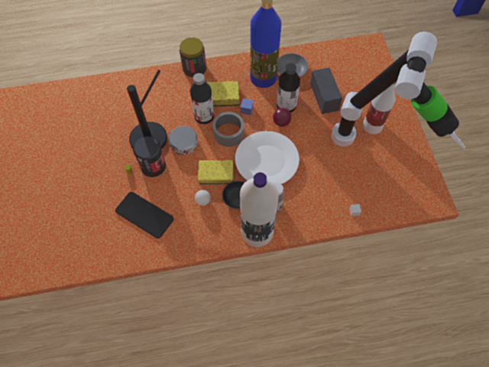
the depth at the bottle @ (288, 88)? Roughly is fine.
~1.4 metres

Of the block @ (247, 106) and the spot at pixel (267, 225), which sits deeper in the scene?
the block @ (247, 106)

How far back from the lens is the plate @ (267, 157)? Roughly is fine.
~1.4 metres

